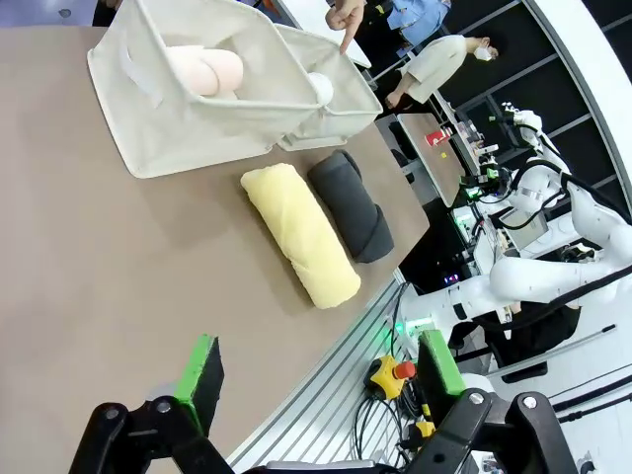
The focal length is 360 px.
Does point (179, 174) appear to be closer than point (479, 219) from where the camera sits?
Yes

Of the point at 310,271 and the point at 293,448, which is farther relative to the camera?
the point at 293,448

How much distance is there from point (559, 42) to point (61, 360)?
4458 millimetres

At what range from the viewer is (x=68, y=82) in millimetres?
339

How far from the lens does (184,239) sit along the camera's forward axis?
0.402 meters

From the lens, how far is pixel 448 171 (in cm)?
215.8

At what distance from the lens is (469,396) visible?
0.097 meters

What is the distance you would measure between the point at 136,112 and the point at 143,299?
20.9 centimetres

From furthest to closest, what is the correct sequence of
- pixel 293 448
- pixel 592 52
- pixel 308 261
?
pixel 592 52 > pixel 293 448 > pixel 308 261

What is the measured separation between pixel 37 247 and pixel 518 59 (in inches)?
174.81

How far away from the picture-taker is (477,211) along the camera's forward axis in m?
1.927

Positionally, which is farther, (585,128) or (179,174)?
(585,128)

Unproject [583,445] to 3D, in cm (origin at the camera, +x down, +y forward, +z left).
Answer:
(152.2, 181.5, -200.7)

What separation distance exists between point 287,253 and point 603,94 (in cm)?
406.8

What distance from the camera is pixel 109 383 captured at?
26.9 cm

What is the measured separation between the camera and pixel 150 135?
1.178ft

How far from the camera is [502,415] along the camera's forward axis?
92 mm

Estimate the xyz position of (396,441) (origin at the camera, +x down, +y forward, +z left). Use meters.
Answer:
(0.486, 0.768, -0.198)

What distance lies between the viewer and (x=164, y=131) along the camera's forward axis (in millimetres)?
349

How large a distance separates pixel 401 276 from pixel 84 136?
0.973m

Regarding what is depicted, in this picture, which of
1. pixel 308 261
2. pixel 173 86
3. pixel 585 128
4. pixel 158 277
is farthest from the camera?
pixel 585 128

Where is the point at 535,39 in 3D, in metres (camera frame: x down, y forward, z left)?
(-2.289, 3.016, -2.477)

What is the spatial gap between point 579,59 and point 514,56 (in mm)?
785
